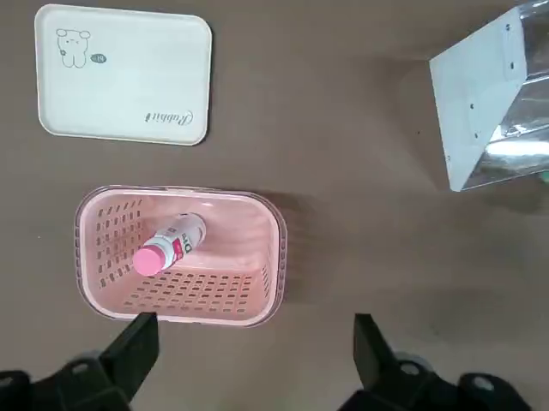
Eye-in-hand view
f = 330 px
The sideways correction needed to align the end effector with the bottle is 0.147 m left.
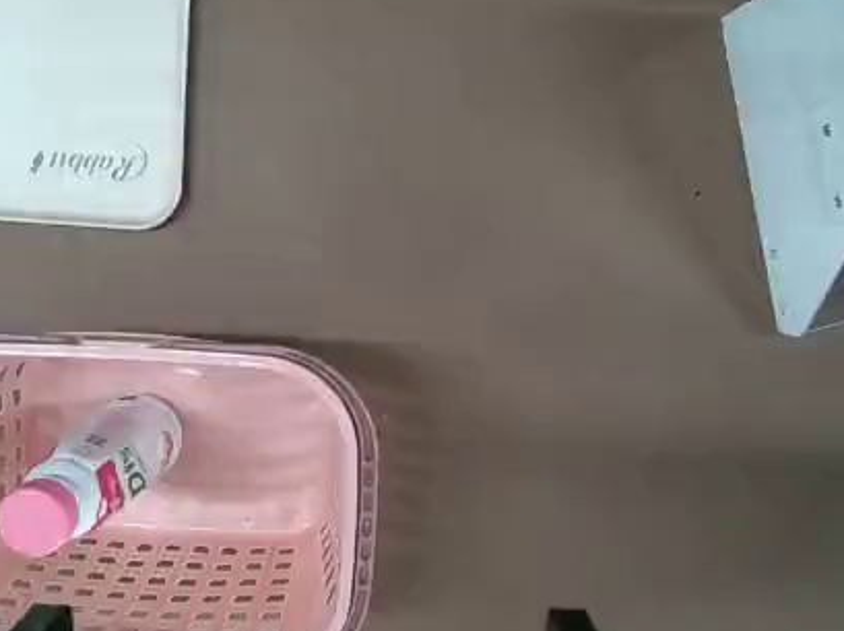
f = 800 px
The sideways correction needed to align the end effector with the bottle is 0.152 m left.
